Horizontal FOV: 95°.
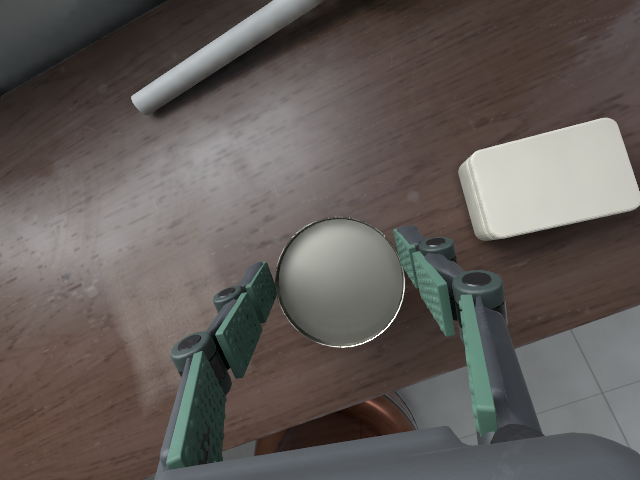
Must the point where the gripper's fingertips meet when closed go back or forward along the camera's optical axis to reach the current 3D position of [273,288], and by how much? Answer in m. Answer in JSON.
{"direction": "forward", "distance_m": 0.019}

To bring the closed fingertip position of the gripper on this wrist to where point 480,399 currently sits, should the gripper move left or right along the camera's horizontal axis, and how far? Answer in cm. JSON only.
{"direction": "right", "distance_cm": 2.7}

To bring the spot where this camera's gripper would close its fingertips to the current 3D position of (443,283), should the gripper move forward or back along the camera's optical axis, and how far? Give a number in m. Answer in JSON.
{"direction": "back", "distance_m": 0.061}

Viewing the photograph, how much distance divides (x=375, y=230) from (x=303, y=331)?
81 millimetres

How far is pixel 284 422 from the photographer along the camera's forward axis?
9.79 inches

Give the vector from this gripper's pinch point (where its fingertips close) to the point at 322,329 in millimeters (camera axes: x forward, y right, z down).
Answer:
(22, -6, 38)

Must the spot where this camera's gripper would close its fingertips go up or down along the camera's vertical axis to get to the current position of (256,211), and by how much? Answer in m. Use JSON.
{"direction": "up", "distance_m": 0.046}

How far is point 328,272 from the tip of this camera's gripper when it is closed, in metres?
0.023

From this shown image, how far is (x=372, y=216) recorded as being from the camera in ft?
0.811

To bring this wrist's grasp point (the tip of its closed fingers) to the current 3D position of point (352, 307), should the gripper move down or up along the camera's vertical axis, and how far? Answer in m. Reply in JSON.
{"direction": "down", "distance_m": 0.023}

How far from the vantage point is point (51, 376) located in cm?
28.6

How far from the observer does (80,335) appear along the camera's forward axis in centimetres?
28.4

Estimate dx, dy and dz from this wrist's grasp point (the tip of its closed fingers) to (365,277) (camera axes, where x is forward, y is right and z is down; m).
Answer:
(0.019, 0.022, 0.004)

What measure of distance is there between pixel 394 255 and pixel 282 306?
8.0 cm

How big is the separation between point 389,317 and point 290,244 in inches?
3.13

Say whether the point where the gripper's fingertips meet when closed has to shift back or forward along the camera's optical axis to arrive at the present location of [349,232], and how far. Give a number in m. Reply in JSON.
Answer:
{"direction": "forward", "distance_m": 0.022}

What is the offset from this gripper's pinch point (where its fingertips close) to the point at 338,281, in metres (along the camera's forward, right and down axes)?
(0.022, 0.005, 0.007)

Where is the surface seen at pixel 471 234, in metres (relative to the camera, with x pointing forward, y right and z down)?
(0.234, 0.121, -0.004)

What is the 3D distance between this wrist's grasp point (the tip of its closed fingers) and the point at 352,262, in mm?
26

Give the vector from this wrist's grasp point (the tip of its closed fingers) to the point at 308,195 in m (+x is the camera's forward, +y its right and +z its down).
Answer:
(0.088, -0.018, -0.059)
